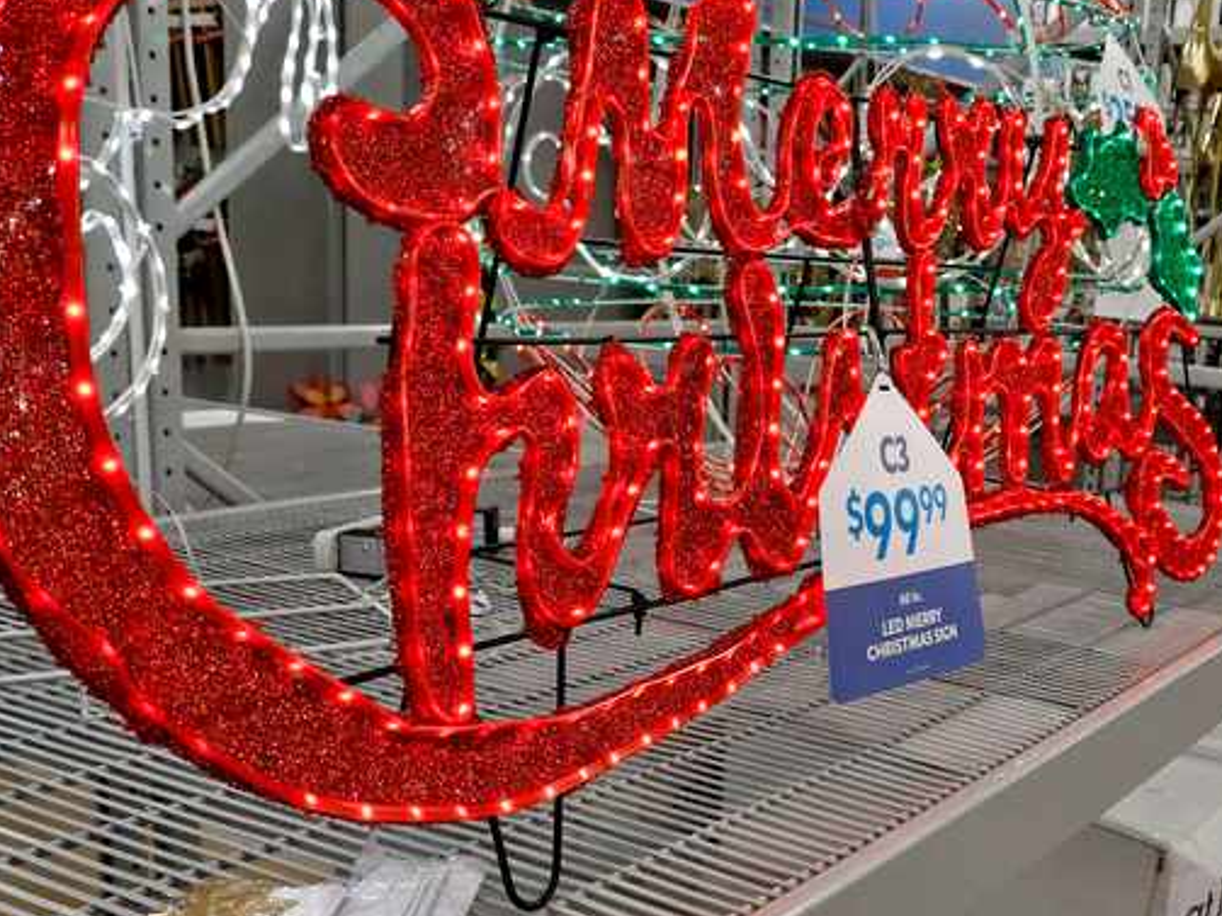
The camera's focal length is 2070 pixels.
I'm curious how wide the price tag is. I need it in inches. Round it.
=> 4 in
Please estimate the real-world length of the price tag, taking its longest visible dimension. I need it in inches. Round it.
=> 7 in
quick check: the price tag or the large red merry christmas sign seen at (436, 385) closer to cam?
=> the large red merry christmas sign
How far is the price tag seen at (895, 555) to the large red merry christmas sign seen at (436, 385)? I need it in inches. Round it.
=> 14 in
